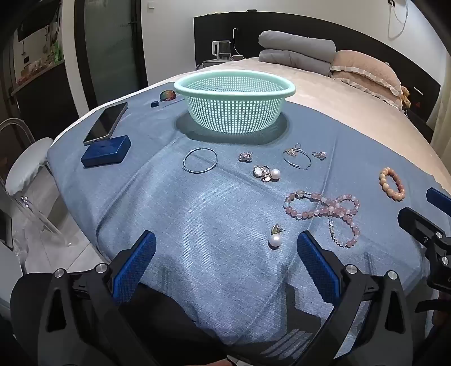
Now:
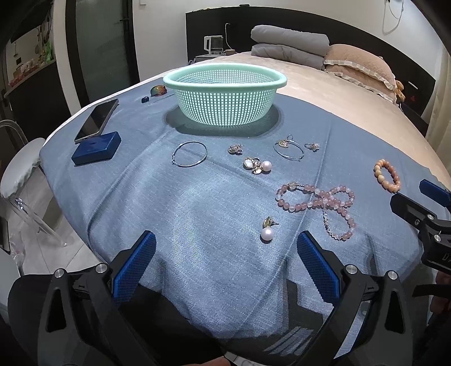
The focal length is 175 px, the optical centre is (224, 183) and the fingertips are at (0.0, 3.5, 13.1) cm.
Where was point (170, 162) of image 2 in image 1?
[181, 168]
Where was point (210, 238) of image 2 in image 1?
[219, 244]
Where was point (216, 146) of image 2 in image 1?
[226, 153]
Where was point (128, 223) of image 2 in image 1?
[138, 227]
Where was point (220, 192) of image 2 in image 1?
[229, 199]
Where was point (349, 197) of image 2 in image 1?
[355, 205]
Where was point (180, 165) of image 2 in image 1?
[191, 171]
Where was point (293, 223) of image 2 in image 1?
[300, 230]
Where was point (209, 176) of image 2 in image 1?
[219, 182]
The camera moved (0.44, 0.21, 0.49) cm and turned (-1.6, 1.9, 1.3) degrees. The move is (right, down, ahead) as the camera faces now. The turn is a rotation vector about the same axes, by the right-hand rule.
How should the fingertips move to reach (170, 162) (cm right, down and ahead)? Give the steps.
In image 1: (181, 168)
Lens distortion: small
Corrected for the turn = (181, 168) rotated by (1.6, -1.9, -1.3) degrees = (174, 164)
Parallax in x = 174 − 170 = 4 px, too small to triangulate
Depth by eye ≈ 20.4 cm
Right of the camera ≈ -6.5 cm
Down from the camera ≈ -2.5 cm
From the fingertips = (right, down, depth) − fingertips = (-6.5, -2.5, 20.4) − (0.0, 3.5, 13.1) = (-6.5, -6.0, 7.3) cm
Between the fingers? no
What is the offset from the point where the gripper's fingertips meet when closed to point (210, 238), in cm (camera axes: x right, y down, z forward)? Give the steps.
In image 1: (219, 244)
Lens distortion: small
Corrected for the turn = (219, 244) rotated by (1.6, -1.9, -1.3) degrees = (215, 239)
Parallax in x = 215 − 210 = 5 px, too small to triangulate
Depth by eye ≈ 14.6 cm
Right of the camera ≈ -1.3 cm
Down from the camera ≈ 4.8 cm
From the fingertips = (right, down, depth) − fingertips = (-1.3, 4.8, 14.6) − (0.0, 3.5, 13.1) = (-1.3, 1.3, 1.5) cm
Between the fingers? maybe
